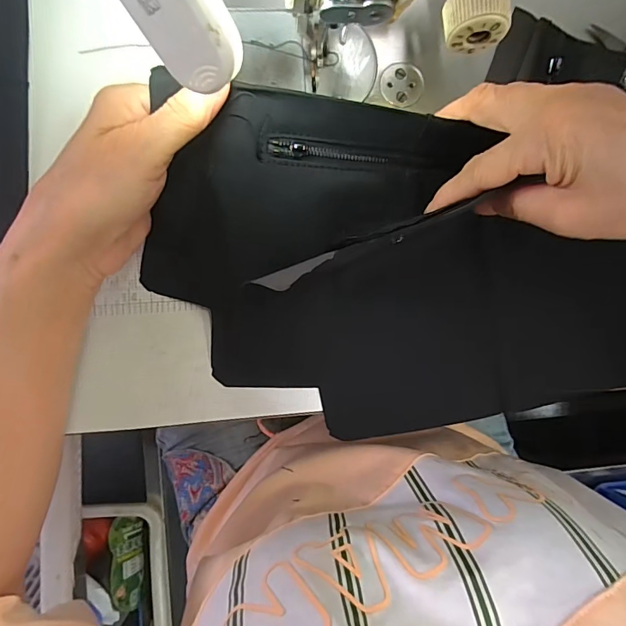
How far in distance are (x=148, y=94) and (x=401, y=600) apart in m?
0.247

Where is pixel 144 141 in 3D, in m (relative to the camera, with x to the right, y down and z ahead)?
(-0.073, -0.074, 0.183)

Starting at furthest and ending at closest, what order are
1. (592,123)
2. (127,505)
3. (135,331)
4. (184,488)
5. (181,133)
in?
(127,505), (184,488), (135,331), (181,133), (592,123)

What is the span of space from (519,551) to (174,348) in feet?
0.650

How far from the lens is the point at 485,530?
195mm

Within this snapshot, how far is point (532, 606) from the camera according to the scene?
169 mm

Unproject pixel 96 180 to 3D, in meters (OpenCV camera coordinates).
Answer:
(-0.091, -0.056, 0.179)

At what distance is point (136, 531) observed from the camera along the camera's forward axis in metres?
0.819

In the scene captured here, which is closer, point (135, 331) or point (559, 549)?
point (559, 549)

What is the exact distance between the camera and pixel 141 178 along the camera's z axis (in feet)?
0.610

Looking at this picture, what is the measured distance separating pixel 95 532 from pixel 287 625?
2.639 ft

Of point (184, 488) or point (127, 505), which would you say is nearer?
point (184, 488)

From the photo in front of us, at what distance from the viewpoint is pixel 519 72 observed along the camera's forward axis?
26.3 cm

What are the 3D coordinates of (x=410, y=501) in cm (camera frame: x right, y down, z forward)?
(5.6, 10.7, 24.1)

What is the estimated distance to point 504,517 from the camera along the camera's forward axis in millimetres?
200

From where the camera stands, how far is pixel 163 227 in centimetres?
23.4

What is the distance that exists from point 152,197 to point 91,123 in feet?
0.122

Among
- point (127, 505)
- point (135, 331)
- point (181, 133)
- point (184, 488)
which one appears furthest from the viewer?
point (127, 505)

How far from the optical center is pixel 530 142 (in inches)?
7.08

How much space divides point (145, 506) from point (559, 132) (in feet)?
3.050

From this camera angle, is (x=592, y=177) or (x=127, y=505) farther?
(x=127, y=505)

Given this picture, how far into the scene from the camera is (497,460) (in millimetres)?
293
